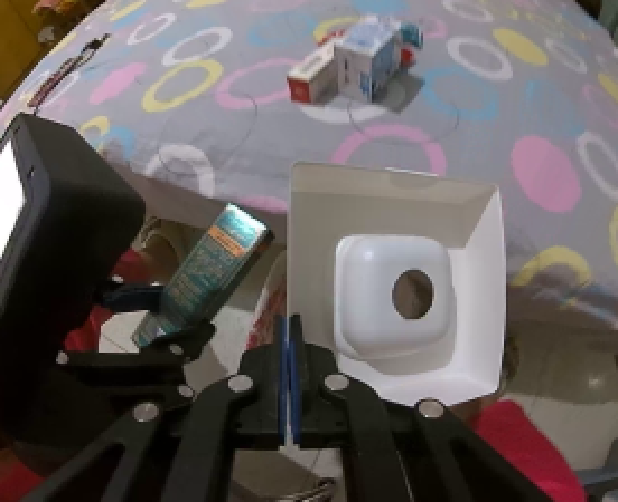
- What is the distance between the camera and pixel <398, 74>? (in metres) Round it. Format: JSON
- {"estimate_m": 0.30}
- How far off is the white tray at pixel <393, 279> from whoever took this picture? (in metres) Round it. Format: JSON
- {"estimate_m": 0.14}
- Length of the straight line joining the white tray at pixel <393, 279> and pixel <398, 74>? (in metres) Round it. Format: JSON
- {"estimate_m": 0.28}
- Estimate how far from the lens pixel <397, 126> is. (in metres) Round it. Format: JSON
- {"estimate_m": 0.26}
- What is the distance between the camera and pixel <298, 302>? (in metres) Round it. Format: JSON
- {"estimate_m": 0.15}
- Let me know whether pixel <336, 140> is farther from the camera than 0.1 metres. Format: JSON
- {"estimate": true}
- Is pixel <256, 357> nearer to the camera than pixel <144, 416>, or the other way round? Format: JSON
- {"estimate": "pixel <144, 416>"}
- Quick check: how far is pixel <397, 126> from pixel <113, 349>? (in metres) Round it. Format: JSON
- {"estimate_m": 0.83}
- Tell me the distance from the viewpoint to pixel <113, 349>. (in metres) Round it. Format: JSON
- {"estimate_m": 0.67}
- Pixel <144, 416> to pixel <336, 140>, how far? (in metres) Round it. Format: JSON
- {"estimate_m": 0.26}
